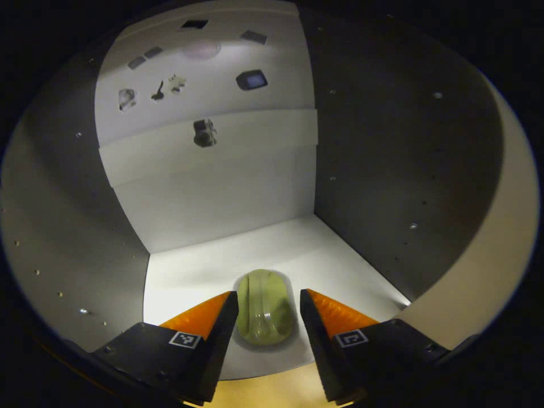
pixel (351,311) depth estimate	9.6 cm
distance between pixel (144,195) and pixel (187,265)	15.3 cm
pixel (233,81) camera depth	20.9 cm
pixel (190,333) camera depth	7.4 cm
pixel (187,265) camera range	27.3 cm
deeper of pixel (144,195) and pixel (377,120)	pixel (144,195)
